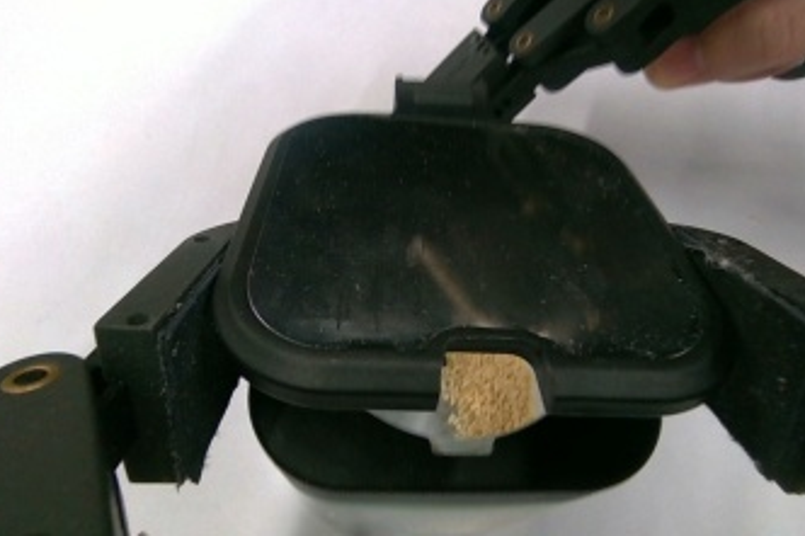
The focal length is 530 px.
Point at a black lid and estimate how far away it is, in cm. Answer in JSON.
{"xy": [440, 236], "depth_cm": 8.6}
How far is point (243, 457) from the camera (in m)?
0.16
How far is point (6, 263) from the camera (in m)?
0.19
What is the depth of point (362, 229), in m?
0.09
